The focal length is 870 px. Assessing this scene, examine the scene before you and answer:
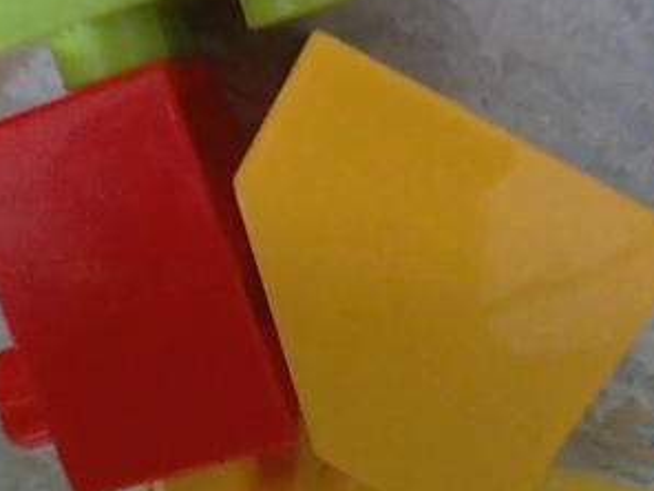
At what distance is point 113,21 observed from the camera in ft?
0.205

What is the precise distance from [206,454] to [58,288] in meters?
0.018

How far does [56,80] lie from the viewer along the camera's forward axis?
91mm

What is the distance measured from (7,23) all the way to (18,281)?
0.78 inches

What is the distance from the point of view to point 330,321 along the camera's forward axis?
6.7 cm

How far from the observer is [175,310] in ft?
0.215

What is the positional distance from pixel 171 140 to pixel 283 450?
1.23 inches

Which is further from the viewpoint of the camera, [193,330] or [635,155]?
[635,155]

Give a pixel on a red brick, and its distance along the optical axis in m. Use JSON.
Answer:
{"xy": [127, 277], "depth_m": 0.065}

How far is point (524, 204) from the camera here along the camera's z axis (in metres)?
0.064

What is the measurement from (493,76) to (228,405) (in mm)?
47

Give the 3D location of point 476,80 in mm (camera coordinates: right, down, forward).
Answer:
(15, -17, 93)

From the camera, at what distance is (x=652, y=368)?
0.100 m

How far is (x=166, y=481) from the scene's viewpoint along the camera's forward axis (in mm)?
74

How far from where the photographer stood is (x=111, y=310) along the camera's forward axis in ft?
0.215

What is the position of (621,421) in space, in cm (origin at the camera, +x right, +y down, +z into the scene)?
(3.2, 1.9, 10.2)
